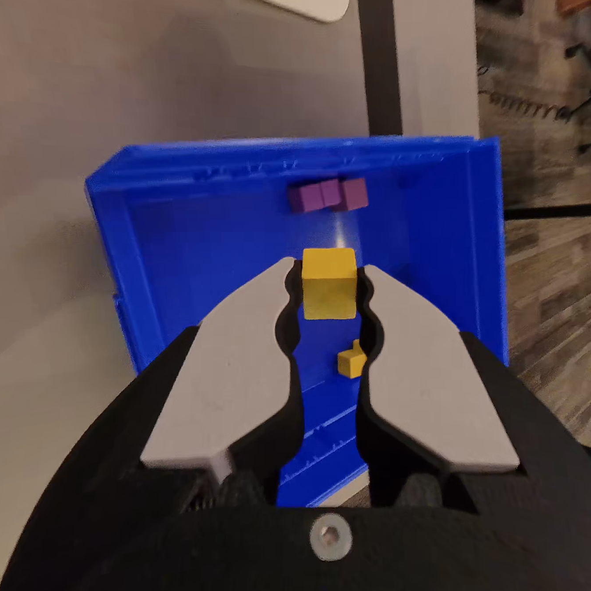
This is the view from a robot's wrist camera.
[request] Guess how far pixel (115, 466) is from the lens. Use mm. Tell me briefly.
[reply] The depth of pixel (115, 466) is 67 millimeters.
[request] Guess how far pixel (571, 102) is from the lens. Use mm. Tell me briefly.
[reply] The depth of pixel (571, 102) is 2120 millimeters.
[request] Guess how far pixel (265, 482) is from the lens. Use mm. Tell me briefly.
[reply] The depth of pixel (265, 482) is 214 millimeters.
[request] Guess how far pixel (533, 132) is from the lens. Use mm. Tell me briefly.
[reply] The depth of pixel (533, 132) is 1934 millimeters.
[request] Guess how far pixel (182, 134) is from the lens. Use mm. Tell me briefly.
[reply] The depth of pixel (182, 134) is 255 millimeters.
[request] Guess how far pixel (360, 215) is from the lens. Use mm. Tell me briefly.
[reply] The depth of pixel (360, 215) is 341 millimeters.
